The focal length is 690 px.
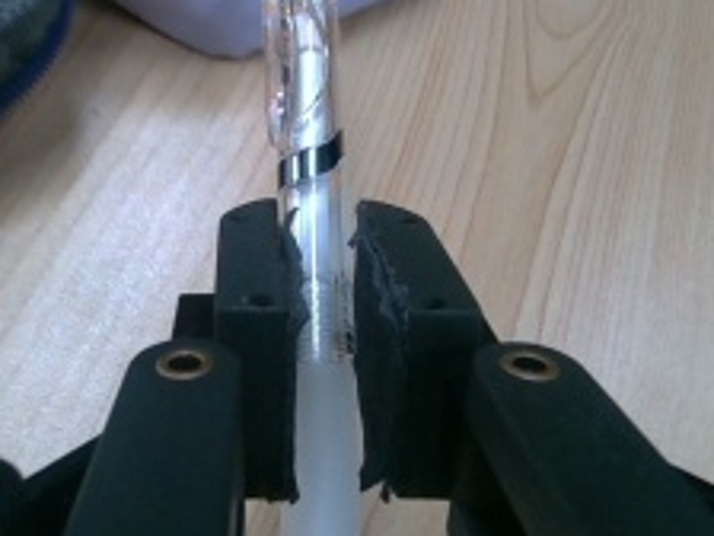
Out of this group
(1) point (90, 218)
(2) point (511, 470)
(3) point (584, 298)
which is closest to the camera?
(2) point (511, 470)

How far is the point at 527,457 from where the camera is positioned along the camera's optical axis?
6.5 cm

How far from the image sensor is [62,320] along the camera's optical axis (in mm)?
141

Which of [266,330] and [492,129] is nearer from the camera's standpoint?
[266,330]

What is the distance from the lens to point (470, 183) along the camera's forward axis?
183 millimetres

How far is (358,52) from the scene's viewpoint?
19.7 centimetres

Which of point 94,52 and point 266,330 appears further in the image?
point 94,52

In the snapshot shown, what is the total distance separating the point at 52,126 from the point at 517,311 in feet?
0.397

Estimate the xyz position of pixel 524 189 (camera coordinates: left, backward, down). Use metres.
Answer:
(-0.043, -0.186, -0.020)

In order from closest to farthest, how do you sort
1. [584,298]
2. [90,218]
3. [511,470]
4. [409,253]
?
[511,470], [409,253], [90,218], [584,298]

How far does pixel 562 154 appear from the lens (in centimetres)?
19.6

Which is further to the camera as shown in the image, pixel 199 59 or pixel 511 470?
pixel 199 59

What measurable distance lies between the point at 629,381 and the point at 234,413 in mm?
124

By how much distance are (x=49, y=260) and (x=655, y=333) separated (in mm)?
142

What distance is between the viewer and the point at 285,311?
8.1 centimetres

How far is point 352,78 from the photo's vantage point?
0.629ft

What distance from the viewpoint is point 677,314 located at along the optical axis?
179 mm

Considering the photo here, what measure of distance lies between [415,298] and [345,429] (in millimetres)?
21

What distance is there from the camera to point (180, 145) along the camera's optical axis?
0.169 m

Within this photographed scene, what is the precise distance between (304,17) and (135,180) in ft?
0.208

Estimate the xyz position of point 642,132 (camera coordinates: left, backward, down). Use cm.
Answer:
(-8.0, -20.6, -3.8)

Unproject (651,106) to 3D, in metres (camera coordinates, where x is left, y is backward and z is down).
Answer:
(-0.085, -0.212, -0.047)

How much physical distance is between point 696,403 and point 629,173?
0.064m
